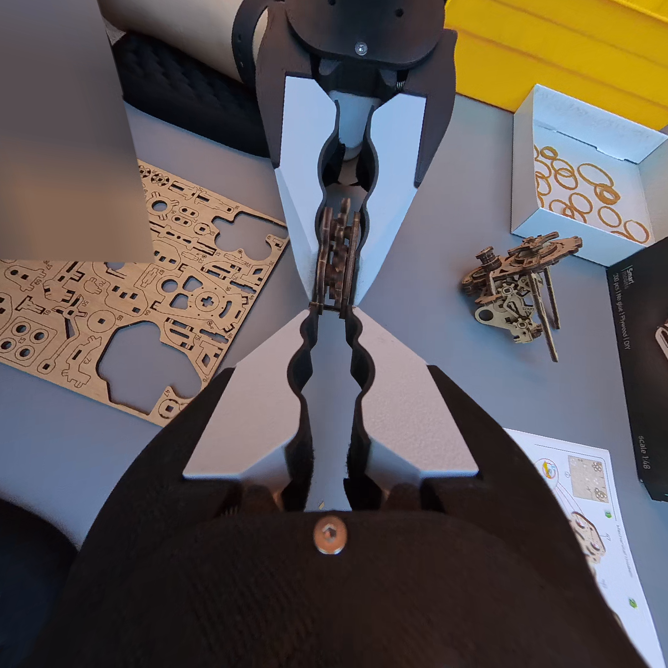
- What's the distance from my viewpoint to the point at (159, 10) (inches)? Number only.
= 8.6
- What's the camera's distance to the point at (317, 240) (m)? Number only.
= 0.140
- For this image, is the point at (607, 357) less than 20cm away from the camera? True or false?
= False
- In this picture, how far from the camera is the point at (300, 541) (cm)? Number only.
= 4.9
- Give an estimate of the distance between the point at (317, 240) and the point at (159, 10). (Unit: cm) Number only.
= 24.6
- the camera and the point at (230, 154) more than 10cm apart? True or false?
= True
